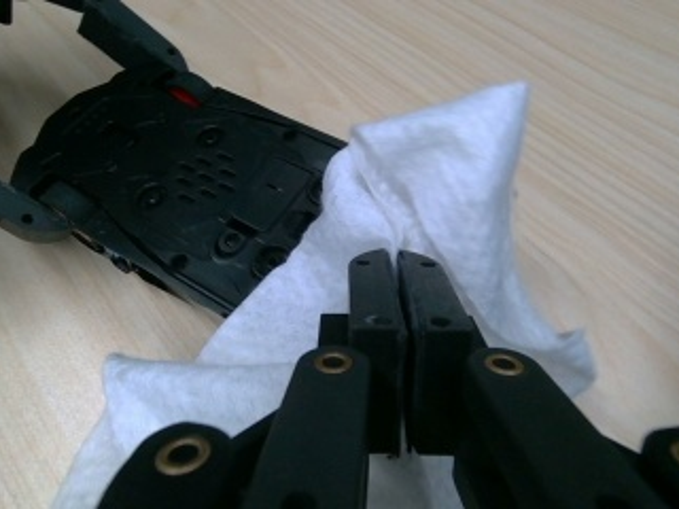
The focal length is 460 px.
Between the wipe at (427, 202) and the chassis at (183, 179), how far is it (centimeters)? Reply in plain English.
Estimated: 8.0 cm.

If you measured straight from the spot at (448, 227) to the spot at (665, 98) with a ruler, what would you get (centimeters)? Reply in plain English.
My estimate is 17.5 cm.

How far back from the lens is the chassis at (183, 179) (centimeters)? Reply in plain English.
Depth: 14.2 cm.

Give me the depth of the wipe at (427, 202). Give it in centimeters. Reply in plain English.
Roughly 10.0 cm.

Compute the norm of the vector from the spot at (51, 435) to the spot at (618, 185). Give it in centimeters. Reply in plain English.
The distance is about 21.2 cm.

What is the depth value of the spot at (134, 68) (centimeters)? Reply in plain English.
16.9 cm from the camera.

